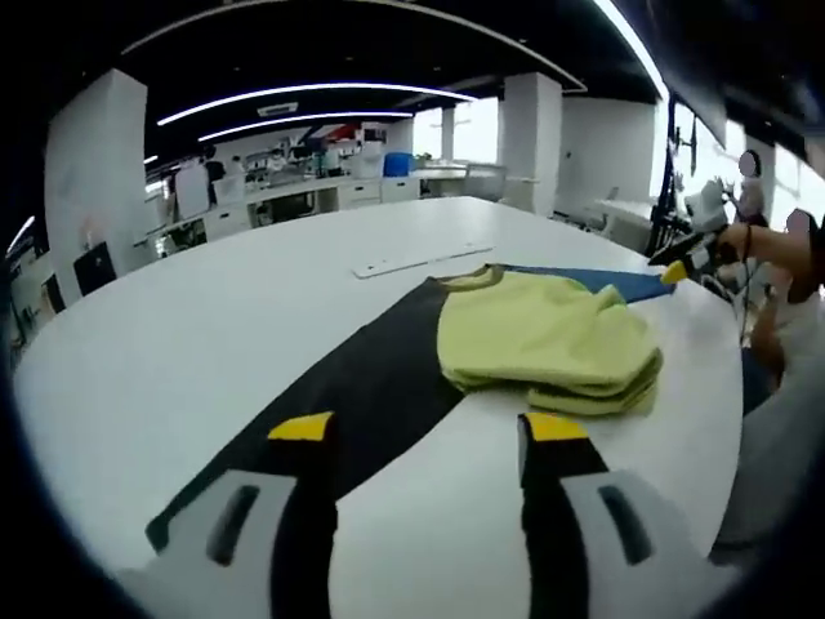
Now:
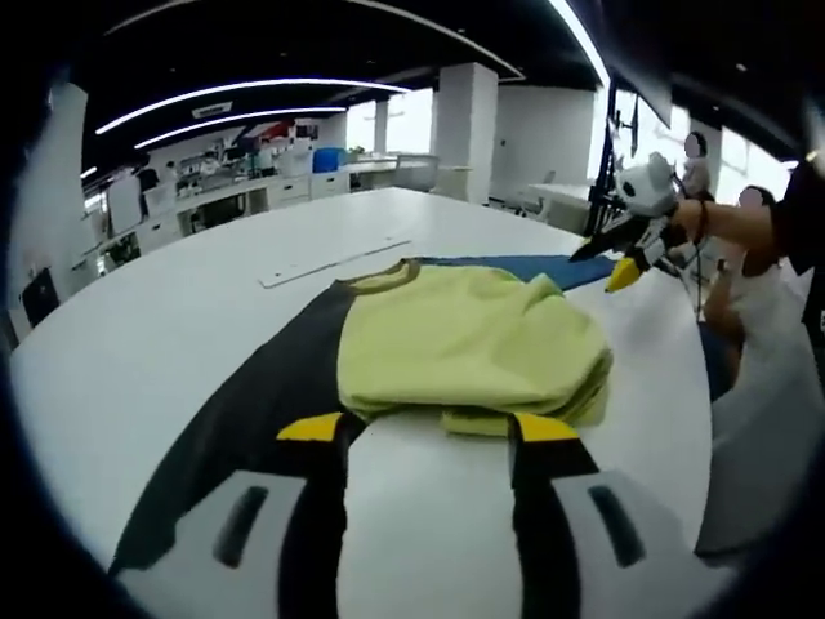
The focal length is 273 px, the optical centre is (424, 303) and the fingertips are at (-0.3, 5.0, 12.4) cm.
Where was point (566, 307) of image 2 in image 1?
[628, 314]
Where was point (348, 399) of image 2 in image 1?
[451, 373]
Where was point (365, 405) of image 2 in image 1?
[465, 379]
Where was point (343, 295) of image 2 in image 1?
[436, 291]
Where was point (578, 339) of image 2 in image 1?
[636, 339]
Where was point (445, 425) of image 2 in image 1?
[530, 400]
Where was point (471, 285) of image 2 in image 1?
[548, 291]
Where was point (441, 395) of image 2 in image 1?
[528, 374]
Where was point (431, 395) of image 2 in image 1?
[519, 374]
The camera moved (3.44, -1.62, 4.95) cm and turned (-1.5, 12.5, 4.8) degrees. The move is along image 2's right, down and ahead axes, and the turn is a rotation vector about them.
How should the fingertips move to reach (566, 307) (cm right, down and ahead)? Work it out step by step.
Same point in image 1: (628, 314)
Lens distortion: too large to triangulate
Estimated depth ≈ 22.5 cm
Right of the camera ≈ 13.0 cm
Down from the camera ≈ 0.4 cm
Offset = (right, down, depth) - fingertips = (13.0, 0.4, 22.5) - (-0.3, 5.0, 12.4) = (13.3, -4.6, 10.1) cm
Would closing now pinch that exact spot? no
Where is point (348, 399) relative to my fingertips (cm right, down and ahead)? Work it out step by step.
Same point in image 1: (451, 373)
Lens distortion: too large to triangulate
Estimated depth ≈ 19.2 cm
Right of the camera ≈ -5.8 cm
Down from the camera ≈ 7.2 cm
Offset = (right, down, depth) - fingertips = (-5.8, 7.2, 19.2) - (-0.3, 5.0, 12.4) = (-5.5, 2.2, 6.8) cm
Would closing now pinch that exact spot? no
